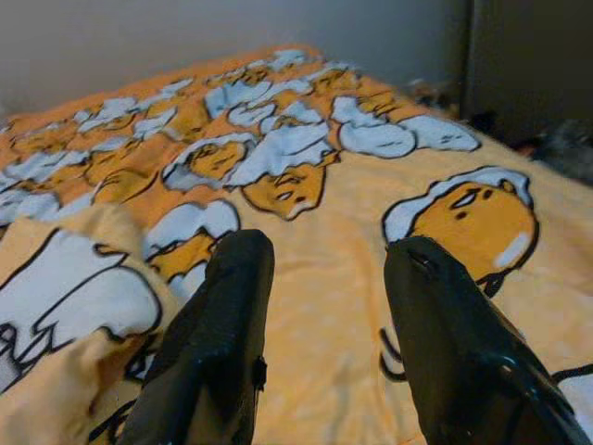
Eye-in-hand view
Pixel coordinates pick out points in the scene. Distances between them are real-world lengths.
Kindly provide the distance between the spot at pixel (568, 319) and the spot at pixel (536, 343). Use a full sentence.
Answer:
The spot at pixel (568, 319) and the spot at pixel (536, 343) sit about 1.3 inches from each other.
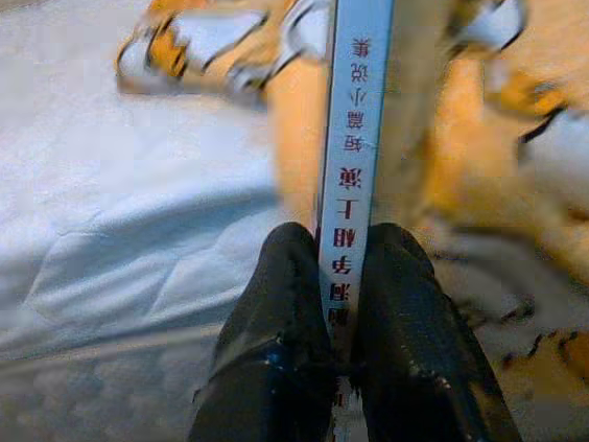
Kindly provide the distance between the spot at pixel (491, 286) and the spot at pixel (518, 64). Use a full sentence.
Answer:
The spot at pixel (491, 286) and the spot at pixel (518, 64) sit about 8.6 inches from each other.
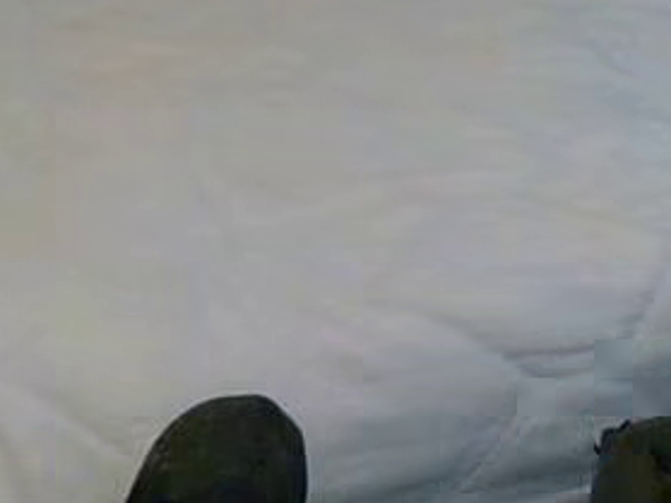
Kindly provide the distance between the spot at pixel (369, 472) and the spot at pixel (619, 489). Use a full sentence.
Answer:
The spot at pixel (369, 472) and the spot at pixel (619, 489) sit about 14.0 inches from each other.
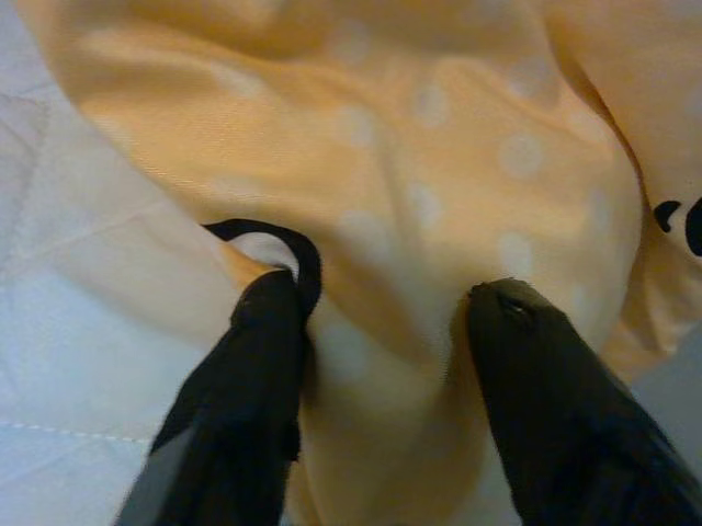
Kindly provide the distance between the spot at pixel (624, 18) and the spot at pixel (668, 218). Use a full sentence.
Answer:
The spot at pixel (624, 18) and the spot at pixel (668, 218) sit about 2.1 inches from each other.
